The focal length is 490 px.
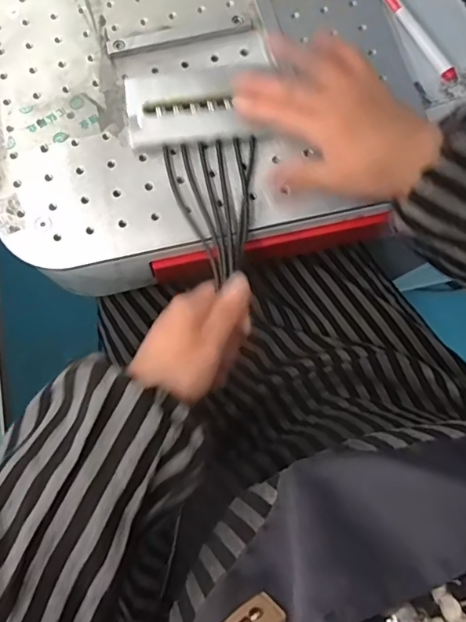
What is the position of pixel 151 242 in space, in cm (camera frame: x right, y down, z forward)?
(-6.2, -5.3, 35.5)

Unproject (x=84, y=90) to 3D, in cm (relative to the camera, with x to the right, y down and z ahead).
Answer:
(-12.1, -18.0, 36.5)

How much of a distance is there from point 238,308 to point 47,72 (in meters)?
0.253

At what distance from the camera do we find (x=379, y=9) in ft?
1.308

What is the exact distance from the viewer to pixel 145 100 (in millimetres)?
354

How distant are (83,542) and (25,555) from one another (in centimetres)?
2.8

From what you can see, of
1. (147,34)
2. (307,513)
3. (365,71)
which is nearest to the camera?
(307,513)

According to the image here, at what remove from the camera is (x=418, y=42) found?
1.305 feet

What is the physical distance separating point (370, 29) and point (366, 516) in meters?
0.361

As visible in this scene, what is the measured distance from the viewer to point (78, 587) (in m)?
0.250

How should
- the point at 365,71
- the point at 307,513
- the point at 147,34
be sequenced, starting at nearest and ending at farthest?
the point at 307,513 → the point at 365,71 → the point at 147,34

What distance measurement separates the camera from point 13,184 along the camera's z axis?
1.144 ft

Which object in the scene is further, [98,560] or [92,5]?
[92,5]

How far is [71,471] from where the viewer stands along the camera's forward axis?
25.0 cm

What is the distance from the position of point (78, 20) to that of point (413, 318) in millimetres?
431

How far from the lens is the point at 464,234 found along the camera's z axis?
0.328 meters

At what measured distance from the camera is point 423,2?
0.405 m

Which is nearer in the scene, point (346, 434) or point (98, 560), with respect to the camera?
point (98, 560)

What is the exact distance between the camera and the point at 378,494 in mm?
245

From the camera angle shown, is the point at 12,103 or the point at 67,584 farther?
the point at 12,103

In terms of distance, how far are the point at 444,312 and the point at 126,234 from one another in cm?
40.2

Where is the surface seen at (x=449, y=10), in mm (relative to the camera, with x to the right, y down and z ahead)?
(182, -256, 412)

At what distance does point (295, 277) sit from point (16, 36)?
36.3 cm
